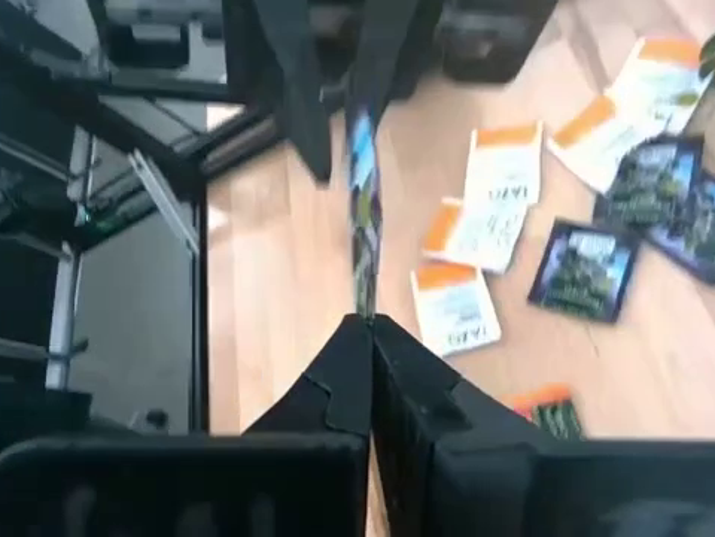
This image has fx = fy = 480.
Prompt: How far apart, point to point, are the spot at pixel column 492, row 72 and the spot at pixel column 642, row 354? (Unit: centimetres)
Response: I get 24.5 cm.

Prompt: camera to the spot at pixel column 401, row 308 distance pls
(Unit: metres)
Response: That's 0.463 m.

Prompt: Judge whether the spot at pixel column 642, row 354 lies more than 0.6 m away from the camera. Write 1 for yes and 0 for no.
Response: 0

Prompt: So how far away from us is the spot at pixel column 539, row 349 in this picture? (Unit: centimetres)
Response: About 39.2 cm from the camera.

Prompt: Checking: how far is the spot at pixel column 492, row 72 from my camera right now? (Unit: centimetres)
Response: Close to 22.8 cm.

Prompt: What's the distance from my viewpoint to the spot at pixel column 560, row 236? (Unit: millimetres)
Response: The spot at pixel column 560, row 236 sits about 412 mm away.

